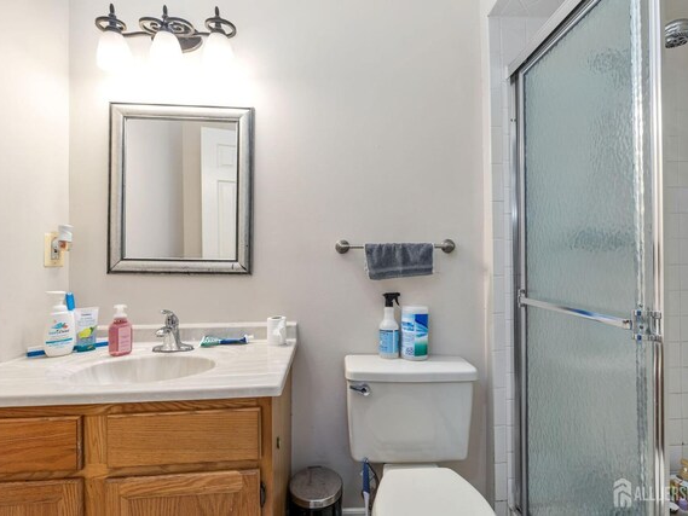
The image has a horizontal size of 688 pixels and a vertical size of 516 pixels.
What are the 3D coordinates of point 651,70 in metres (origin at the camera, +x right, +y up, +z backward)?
(0.65, 0.39, -0.73)

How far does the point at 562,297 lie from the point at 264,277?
3.35 ft

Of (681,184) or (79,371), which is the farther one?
(681,184)

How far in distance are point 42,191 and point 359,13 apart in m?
1.31

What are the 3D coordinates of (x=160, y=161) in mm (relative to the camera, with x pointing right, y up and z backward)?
(-688, 363, -1354)

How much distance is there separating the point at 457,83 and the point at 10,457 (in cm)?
175

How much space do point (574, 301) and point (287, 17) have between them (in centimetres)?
143

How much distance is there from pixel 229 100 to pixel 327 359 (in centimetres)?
106

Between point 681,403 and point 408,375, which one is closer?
point 408,375

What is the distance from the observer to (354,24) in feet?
4.56

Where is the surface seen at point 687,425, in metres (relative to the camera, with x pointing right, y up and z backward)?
(1.45, -0.71, -1.46)

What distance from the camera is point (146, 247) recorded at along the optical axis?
4.44ft

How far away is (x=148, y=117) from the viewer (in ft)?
4.42

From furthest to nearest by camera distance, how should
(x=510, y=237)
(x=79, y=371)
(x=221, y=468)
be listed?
1. (x=510, y=237)
2. (x=79, y=371)
3. (x=221, y=468)

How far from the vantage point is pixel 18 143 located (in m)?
1.13

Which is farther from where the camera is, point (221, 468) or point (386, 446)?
point (386, 446)

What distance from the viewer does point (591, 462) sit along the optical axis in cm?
96

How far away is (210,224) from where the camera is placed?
1351 mm

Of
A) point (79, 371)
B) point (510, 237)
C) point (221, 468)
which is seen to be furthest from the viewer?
point (510, 237)

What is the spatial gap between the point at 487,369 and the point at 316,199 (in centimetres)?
93

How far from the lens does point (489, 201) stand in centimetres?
134

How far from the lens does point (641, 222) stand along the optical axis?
0.76m

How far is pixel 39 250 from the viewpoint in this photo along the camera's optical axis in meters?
1.21
